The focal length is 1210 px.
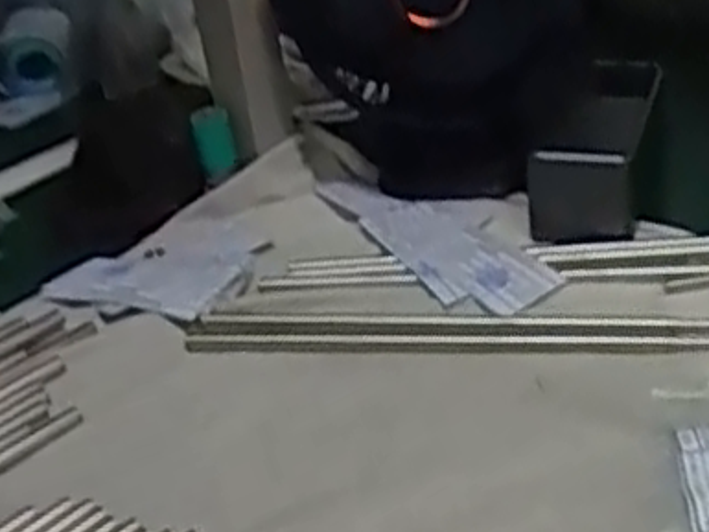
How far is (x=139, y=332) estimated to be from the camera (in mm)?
588

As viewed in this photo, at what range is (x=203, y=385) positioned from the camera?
551mm

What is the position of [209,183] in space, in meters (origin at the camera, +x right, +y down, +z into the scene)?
(-0.081, -0.046, 0.687)

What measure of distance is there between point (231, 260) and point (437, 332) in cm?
13.5

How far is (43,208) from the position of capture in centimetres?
68.1

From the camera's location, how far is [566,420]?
0.49 meters

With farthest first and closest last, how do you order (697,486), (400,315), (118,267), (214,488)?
(118,267) > (400,315) > (214,488) > (697,486)

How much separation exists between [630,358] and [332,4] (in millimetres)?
311

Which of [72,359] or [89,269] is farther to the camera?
[89,269]

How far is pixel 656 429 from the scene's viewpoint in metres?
0.47

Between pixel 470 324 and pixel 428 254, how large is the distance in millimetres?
73

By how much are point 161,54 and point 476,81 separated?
28.3 centimetres

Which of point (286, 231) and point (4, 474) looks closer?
point (4, 474)

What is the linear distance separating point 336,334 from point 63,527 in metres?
0.16

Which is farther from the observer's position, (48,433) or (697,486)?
(48,433)

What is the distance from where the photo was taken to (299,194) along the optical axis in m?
0.69

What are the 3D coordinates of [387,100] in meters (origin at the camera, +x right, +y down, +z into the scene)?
(0.019, -0.094, 0.683)

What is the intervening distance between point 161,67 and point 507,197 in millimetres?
329

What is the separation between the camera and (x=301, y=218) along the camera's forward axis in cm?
66.3

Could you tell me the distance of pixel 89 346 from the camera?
58.0 centimetres

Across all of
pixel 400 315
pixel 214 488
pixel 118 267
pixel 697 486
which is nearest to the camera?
pixel 697 486

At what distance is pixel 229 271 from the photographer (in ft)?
2.04

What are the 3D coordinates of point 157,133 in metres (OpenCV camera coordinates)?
(-0.146, -0.099, 0.916)
